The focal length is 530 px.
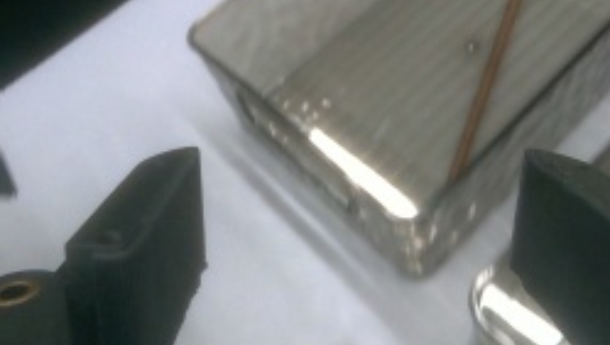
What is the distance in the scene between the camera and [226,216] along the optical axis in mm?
297

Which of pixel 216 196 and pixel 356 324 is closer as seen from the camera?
pixel 356 324

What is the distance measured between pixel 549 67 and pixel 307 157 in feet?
0.520

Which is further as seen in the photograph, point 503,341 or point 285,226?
point 285,226

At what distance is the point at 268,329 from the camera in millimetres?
262

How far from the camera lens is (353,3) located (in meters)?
0.334

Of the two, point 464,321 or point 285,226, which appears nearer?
point 464,321

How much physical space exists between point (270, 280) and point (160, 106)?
145 mm

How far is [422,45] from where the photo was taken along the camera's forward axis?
1.053 feet

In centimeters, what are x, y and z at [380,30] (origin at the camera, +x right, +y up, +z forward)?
(4.8, 9.0, 33.4)

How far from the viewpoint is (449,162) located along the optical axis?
0.919 feet

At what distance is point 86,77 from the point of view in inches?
14.82

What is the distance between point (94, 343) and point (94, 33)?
37.9 centimetres

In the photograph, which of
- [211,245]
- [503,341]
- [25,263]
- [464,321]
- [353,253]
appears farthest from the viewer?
[25,263]

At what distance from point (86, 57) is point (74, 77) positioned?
18 millimetres

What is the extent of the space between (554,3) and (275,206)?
207 millimetres

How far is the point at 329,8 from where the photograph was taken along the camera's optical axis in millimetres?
322

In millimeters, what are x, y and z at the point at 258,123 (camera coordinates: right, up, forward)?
(-25, 26, 281)

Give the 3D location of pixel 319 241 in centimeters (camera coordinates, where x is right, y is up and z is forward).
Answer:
(0.8, -3.5, 27.7)

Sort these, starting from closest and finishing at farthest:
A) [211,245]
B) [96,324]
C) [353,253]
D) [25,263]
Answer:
1. [96,324]
2. [353,253]
3. [211,245]
4. [25,263]

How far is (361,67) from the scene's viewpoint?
32.3 centimetres

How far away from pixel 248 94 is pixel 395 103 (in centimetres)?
10.2

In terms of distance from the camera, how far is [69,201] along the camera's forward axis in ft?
1.073
